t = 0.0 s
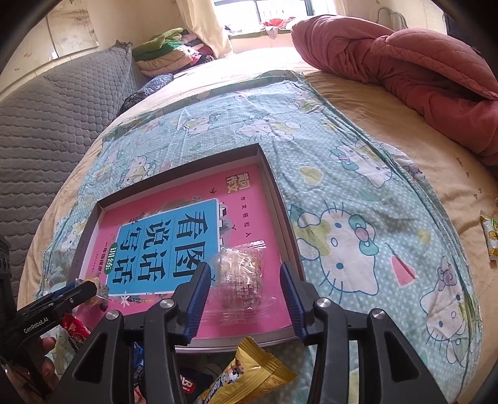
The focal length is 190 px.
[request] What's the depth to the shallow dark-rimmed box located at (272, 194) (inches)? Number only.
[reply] 7.8
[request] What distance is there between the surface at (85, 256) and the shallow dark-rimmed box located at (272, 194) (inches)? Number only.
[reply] 11.7
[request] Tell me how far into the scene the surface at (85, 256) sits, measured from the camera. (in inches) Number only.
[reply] 8.7
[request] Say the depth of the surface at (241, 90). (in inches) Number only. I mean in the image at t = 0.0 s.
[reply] 19.0
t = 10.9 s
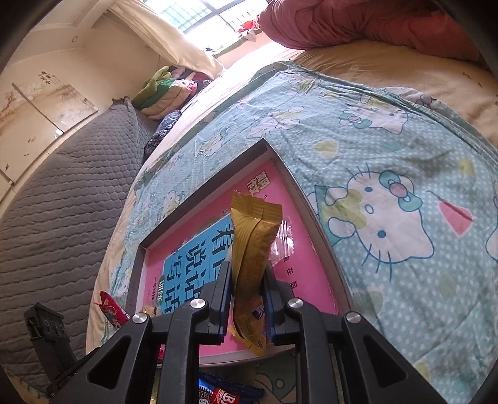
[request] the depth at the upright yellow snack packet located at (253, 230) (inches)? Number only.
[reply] 3.7
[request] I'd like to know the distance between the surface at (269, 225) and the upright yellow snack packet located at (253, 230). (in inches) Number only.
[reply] 0.3
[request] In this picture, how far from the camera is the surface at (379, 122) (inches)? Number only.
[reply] 6.5
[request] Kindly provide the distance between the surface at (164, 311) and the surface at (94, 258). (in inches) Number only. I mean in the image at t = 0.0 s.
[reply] 10.2
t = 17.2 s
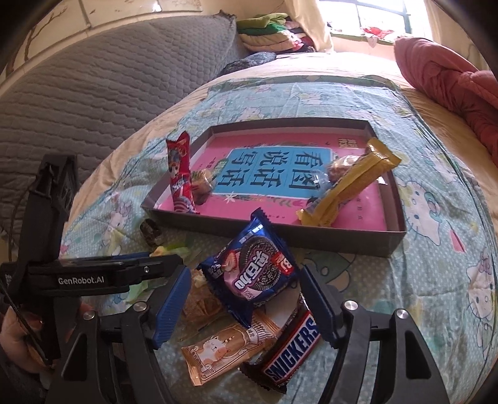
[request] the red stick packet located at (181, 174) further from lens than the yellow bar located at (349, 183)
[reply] yep
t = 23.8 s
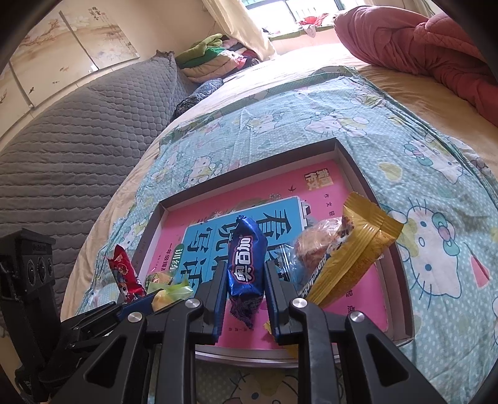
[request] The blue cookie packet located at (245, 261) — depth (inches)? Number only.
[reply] 4.7
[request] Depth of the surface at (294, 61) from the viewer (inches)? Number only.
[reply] 30.1
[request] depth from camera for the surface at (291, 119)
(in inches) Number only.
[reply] 13.8
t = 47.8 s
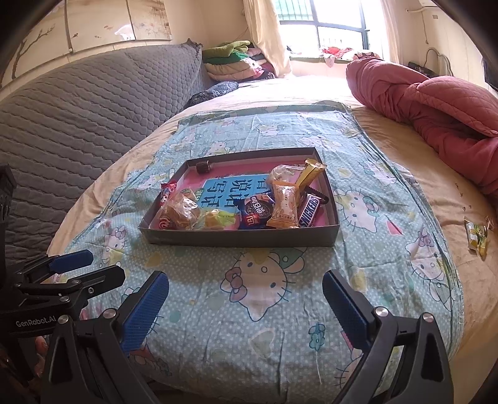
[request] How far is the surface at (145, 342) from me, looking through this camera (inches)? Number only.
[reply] 6.9
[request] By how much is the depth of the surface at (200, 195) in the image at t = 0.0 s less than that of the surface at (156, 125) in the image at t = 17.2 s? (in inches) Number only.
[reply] 11.6
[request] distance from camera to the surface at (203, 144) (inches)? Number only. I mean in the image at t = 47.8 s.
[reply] 22.0
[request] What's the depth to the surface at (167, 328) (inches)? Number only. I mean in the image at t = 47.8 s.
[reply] 7.4
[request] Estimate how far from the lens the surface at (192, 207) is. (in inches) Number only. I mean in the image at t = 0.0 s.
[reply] 9.4
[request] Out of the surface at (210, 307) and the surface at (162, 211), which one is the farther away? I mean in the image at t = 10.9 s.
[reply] surface at (162, 211)
